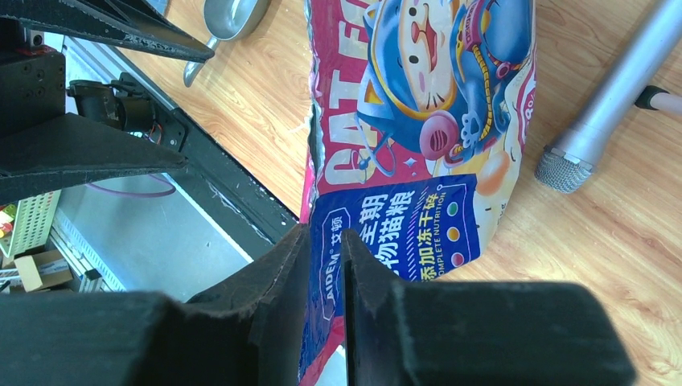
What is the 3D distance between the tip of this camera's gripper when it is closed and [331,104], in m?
0.07

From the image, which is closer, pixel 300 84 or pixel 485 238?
pixel 485 238

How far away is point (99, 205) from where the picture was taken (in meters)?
0.79

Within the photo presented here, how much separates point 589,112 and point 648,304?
0.676ft

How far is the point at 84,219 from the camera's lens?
2.715 feet

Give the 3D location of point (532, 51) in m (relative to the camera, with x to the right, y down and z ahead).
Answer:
(0.154, -0.110, 0.271)

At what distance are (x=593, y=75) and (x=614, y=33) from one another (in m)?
0.04

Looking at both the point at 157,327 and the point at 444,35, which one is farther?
the point at 444,35

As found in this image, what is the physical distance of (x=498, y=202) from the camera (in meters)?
0.29

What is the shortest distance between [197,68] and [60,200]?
25.21 inches

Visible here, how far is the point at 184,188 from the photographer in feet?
2.08

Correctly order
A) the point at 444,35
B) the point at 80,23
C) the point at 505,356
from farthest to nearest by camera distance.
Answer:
the point at 444,35, the point at 80,23, the point at 505,356

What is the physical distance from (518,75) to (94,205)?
89.1 cm

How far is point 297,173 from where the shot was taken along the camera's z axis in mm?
515

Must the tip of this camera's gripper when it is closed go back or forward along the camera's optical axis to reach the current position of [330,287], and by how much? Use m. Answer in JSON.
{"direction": "forward", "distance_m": 0.060}

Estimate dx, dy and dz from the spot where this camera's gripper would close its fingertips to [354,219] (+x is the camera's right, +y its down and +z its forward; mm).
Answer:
(16, -1, 62)

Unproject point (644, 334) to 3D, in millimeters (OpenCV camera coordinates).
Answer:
(314, 147, 350)

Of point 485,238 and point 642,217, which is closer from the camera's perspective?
point 485,238

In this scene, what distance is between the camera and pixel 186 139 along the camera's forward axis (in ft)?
2.00

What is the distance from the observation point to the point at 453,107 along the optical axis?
23.3 centimetres

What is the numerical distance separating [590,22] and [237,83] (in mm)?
449

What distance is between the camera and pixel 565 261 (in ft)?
1.22

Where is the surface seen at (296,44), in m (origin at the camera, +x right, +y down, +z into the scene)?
(-0.057, -0.203, 0.477)

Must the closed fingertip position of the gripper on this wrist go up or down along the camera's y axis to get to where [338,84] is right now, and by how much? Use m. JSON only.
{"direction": "up", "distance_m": 0.072}

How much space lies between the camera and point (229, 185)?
581 mm

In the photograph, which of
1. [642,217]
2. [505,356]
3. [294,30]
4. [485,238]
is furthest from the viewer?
[294,30]

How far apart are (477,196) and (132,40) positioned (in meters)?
0.25
